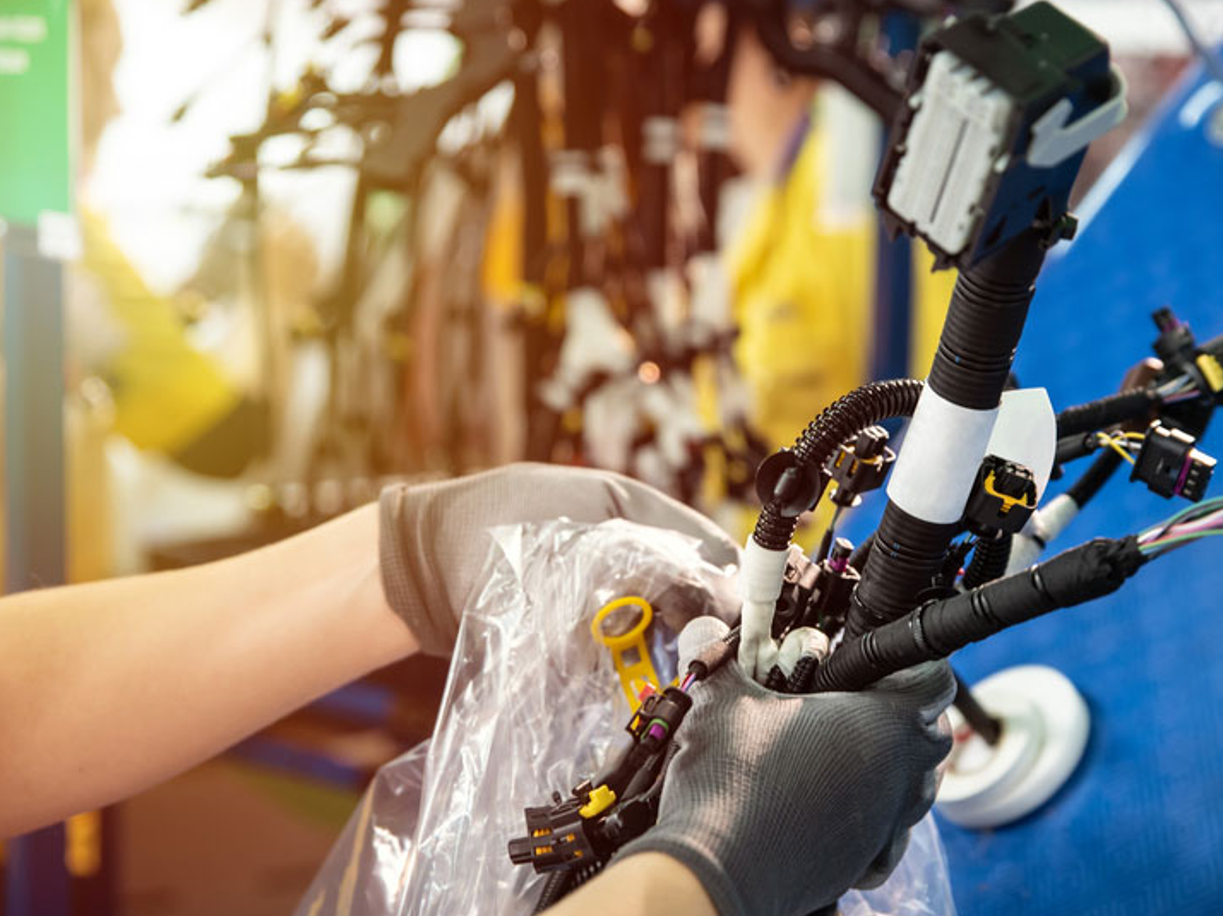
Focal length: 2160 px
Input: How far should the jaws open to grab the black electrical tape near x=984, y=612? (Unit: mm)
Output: 17 mm
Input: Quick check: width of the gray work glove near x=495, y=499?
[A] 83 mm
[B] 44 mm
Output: A
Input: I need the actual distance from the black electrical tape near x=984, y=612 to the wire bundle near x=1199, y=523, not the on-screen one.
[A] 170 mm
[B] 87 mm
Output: B
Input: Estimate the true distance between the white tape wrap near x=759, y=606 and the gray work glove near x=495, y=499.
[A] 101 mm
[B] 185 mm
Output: B
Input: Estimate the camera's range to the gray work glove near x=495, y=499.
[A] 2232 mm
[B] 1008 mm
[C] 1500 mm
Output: B
